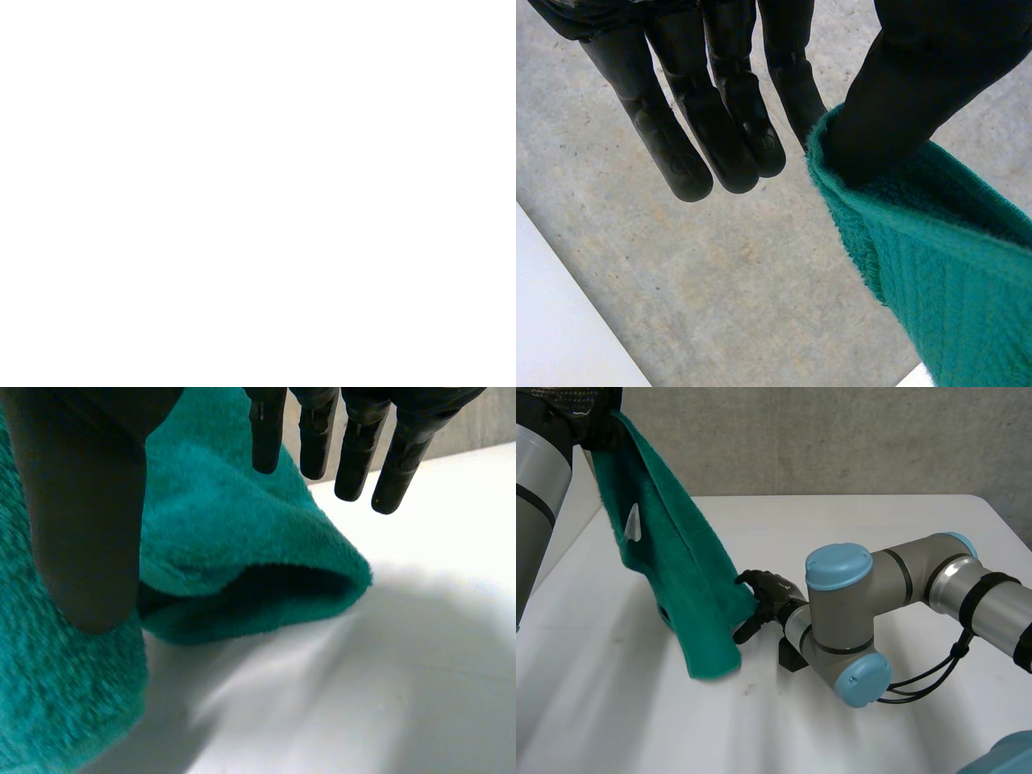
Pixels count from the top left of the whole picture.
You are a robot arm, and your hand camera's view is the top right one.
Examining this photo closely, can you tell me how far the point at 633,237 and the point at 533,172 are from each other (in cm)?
26.1

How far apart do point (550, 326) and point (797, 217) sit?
1.619 ft

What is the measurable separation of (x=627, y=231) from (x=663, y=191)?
113 mm

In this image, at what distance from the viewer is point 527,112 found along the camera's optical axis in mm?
689

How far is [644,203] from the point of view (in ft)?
2.233

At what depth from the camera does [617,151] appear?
690 millimetres

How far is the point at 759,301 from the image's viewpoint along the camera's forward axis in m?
0.663

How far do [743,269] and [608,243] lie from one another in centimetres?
29.0

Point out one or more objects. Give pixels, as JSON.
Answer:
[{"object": "towel", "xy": [943, 267]}]

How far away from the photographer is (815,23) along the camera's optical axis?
0.745 meters

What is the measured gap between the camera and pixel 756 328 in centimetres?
65.6

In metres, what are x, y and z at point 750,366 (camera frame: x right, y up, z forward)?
(-0.049, -0.350, 0.647)

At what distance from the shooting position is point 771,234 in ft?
2.234

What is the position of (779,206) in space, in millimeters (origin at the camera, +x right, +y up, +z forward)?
(11, -21, 689)

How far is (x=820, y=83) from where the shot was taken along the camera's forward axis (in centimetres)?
72.9
